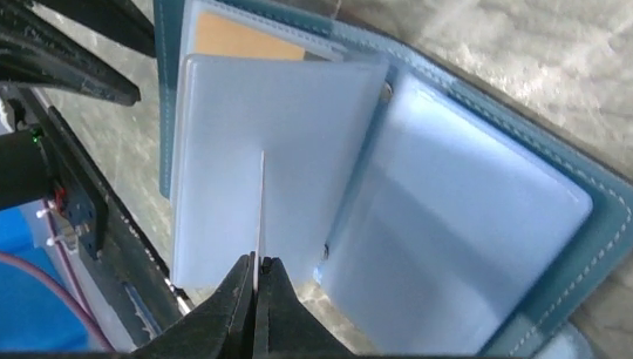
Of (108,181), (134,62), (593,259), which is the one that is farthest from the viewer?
(108,181)

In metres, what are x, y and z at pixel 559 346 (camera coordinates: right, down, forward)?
(0.065, 0.045, 0.138)

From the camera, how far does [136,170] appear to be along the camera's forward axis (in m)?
0.327

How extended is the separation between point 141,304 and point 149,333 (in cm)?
2.4

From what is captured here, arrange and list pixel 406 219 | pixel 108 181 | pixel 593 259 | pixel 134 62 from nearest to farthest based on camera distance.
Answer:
pixel 593 259 → pixel 406 219 → pixel 134 62 → pixel 108 181

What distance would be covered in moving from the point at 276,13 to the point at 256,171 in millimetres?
55

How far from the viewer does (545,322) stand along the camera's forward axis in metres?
0.139

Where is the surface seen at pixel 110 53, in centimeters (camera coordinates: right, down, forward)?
(-12.7, -7.8, 30.8)

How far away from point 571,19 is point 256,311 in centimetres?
9.7

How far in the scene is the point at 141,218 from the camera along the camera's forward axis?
34.6 cm

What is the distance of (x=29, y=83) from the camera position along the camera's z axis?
6.72 inches

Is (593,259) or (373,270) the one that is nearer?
(593,259)

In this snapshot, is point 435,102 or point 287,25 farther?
point 287,25

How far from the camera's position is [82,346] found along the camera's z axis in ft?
1.690

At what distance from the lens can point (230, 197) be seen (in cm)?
15.8

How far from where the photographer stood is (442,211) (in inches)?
5.84

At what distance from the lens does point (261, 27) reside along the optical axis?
0.153m

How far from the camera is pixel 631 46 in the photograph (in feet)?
0.378

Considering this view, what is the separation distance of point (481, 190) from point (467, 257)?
0.020m

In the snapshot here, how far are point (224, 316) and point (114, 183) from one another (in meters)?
0.300

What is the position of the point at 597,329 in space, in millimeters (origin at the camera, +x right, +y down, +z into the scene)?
(73, 39, 136)

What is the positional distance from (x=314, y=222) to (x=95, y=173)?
0.266 meters

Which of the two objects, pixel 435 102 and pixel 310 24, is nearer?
pixel 435 102
